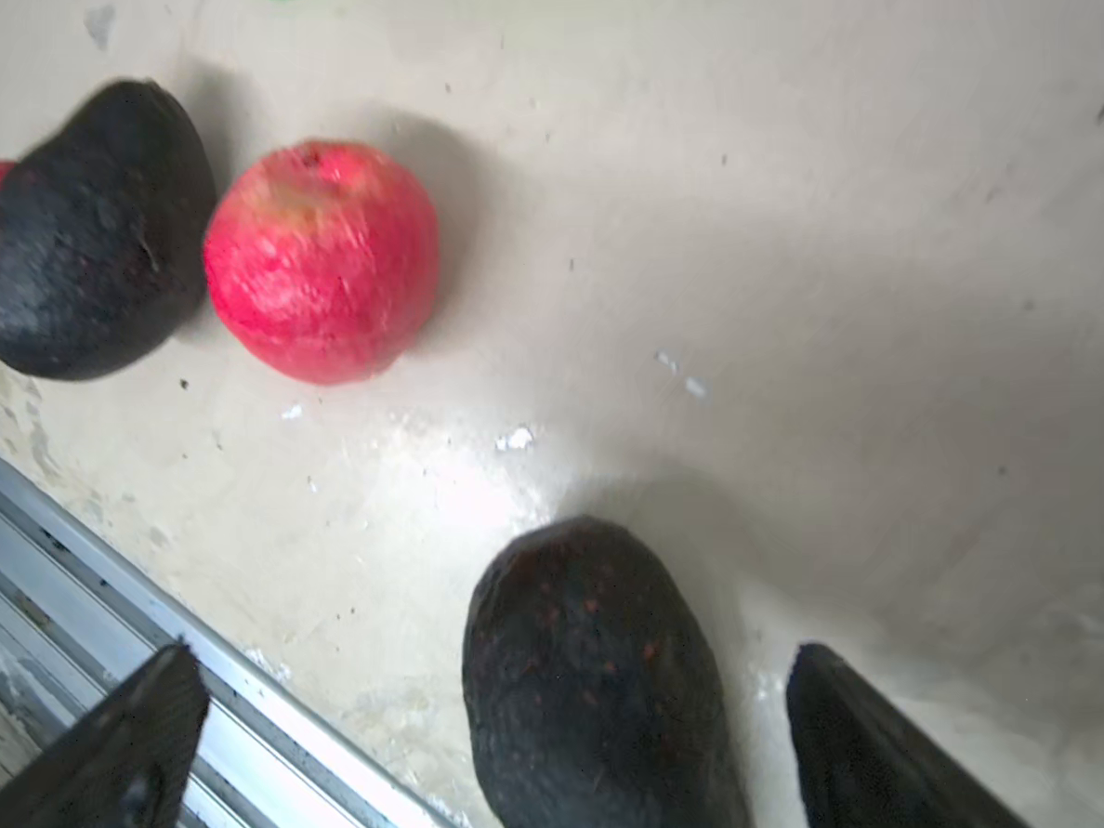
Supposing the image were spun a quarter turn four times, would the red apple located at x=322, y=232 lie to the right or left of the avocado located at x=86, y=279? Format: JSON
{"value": "right"}
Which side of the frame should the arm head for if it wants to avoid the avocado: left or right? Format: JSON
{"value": "right"}
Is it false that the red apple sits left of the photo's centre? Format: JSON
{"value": "no"}
